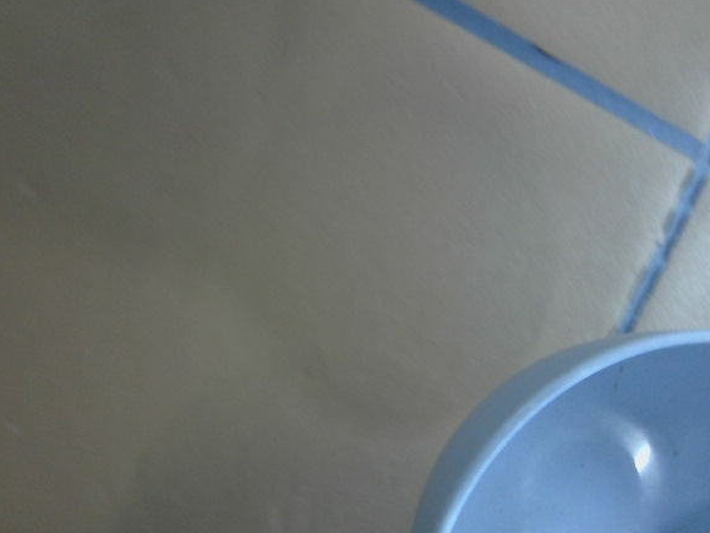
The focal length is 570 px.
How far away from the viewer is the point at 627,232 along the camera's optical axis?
0.263 meters

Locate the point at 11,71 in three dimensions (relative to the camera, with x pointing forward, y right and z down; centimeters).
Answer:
(20.4, -12.2, -6.9)

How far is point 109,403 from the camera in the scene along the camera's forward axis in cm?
22.3

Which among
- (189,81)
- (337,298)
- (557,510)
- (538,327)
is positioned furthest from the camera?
(538,327)

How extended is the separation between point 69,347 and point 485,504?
162 millimetres

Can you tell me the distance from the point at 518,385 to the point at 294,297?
101mm

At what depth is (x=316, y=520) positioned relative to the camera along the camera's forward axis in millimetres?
246

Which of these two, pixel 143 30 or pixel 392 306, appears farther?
pixel 392 306

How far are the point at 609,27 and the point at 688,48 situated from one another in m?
0.043

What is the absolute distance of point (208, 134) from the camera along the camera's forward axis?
0.723 ft

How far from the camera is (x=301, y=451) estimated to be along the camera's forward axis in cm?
24.1

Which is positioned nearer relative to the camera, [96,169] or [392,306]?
[96,169]

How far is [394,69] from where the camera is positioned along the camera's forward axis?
23.2 centimetres

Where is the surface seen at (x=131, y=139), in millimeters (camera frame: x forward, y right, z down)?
(215, -83, -48)

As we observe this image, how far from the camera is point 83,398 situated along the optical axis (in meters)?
0.221

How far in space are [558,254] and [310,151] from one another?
0.396 feet

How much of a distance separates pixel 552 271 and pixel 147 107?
183 mm

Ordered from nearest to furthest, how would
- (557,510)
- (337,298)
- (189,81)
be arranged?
(557,510), (189,81), (337,298)

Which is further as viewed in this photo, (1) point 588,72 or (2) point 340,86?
(1) point 588,72

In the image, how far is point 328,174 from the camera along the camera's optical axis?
0.232 m

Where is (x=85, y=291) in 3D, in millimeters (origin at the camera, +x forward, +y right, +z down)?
(217, -102, 9)

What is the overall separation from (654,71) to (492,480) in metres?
0.196

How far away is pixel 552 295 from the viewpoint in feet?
0.847
